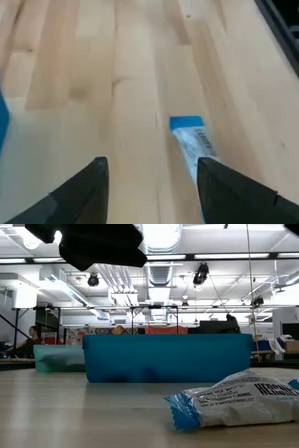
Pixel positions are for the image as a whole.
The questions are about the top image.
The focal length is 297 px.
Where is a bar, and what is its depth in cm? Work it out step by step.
Position in the image: (195, 142)
Edges: (182, 152), (208, 140)
Apparent size = sqrt((208 - 182)**2 + (152 - 140)**2) = 29 px
True size ~ 2.3 cm
Distance = focal length * true size / apparent size = 297 * 2.3 / 29 = 23.6 cm
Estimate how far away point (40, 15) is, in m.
0.40
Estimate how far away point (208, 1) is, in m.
0.39
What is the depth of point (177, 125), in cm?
24.8
